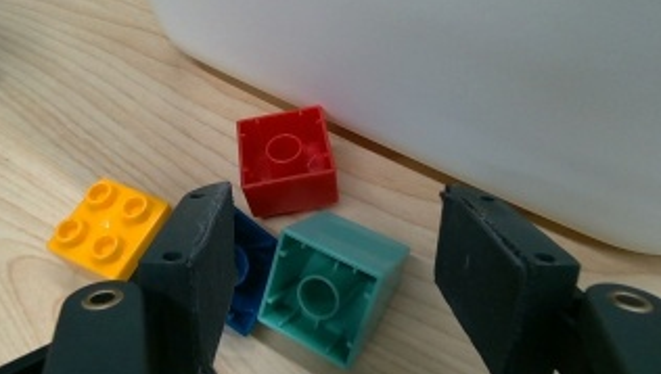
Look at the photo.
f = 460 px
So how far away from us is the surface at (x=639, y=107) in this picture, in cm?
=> Somewhere near 10.2 cm.
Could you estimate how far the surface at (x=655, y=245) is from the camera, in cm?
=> Maybe 13.3 cm.
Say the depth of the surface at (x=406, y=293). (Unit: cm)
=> Estimated at 14.6 cm.
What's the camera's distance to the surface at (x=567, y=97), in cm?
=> 11.0 cm from the camera.
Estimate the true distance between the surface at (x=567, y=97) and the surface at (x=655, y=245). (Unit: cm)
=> Roughly 5.7 cm.
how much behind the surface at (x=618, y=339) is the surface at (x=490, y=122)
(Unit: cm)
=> It's 6.6 cm farther away.
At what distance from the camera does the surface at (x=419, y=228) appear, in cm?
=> Estimated at 16.0 cm.
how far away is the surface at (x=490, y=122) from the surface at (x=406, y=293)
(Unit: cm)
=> Approximately 5.8 cm.
